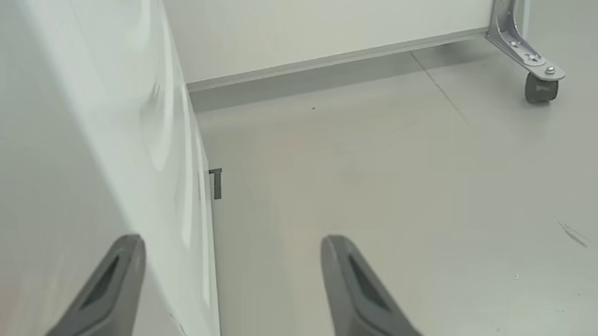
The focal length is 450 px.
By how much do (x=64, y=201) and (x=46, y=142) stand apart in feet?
0.129

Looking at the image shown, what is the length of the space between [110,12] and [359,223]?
444 mm

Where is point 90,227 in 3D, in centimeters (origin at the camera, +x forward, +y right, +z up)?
(25.4, -12.4, -3.4)

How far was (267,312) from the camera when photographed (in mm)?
546

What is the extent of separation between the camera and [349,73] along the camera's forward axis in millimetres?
1011

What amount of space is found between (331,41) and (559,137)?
396 mm

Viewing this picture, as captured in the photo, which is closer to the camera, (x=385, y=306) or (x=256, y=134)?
(x=385, y=306)

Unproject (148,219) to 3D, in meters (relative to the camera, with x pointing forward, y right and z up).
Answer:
(0.297, -0.102, -0.033)

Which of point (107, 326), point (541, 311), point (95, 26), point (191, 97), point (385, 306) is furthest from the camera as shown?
point (191, 97)

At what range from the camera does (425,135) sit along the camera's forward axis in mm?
816

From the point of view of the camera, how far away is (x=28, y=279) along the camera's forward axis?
0.876ft

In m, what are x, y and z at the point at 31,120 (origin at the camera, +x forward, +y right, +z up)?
(0.210, -0.130, 0.025)

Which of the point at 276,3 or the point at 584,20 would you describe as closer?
the point at 276,3

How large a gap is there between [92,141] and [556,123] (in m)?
0.773

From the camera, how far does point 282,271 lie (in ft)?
1.963

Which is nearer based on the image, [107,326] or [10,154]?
[107,326]

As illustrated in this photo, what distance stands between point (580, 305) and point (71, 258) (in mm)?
534

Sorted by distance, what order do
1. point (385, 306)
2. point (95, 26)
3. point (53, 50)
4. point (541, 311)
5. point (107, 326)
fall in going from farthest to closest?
point (541, 311) > point (95, 26) > point (53, 50) > point (385, 306) > point (107, 326)

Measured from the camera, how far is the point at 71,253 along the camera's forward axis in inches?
10.36

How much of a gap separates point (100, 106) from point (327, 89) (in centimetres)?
74.4

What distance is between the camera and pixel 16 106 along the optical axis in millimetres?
204

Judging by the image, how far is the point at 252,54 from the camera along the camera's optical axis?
0.859 m

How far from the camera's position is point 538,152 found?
0.757m
